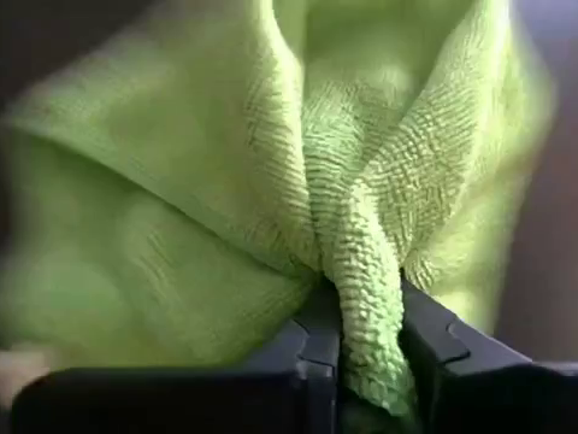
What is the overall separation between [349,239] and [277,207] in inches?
1.12

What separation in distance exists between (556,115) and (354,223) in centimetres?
13.7

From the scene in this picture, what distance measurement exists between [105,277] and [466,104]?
0.118m

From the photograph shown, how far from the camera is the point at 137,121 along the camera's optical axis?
0.424 ft

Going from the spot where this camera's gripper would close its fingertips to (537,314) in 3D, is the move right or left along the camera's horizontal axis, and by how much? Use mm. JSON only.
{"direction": "right", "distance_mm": 79}

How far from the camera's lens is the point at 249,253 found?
0.119m

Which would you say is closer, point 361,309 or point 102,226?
point 361,309

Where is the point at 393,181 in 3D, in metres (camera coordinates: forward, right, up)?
(0.103, 0.028, 0.010)

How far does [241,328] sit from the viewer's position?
0.112m

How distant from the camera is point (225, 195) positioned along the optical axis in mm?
121

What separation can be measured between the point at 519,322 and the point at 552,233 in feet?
0.135

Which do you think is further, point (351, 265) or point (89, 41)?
point (89, 41)

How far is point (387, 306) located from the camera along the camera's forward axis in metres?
0.078

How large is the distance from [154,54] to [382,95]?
3.08 inches

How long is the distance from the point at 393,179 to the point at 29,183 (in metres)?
0.113

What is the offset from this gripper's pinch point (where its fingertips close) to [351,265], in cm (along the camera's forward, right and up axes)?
(-2.0, -0.7, 0.8)

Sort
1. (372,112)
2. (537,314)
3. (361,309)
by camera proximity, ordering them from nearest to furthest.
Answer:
(361,309)
(372,112)
(537,314)

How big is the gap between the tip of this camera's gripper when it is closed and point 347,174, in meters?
0.032

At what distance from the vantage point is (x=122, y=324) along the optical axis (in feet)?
0.375

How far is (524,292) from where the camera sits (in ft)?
0.489

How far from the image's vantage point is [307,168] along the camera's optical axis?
0.377 feet

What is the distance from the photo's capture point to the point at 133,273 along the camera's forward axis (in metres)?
0.118

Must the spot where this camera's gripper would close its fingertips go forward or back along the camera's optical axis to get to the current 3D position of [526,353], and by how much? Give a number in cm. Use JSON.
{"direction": "forward", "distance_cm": 3.6}

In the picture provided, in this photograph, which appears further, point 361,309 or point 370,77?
point 370,77

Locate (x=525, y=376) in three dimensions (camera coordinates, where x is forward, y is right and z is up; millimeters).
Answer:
(37, 24, -16)

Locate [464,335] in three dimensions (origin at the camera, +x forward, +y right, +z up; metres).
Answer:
(0.065, 0.030, -0.021)

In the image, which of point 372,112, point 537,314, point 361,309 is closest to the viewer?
point 361,309
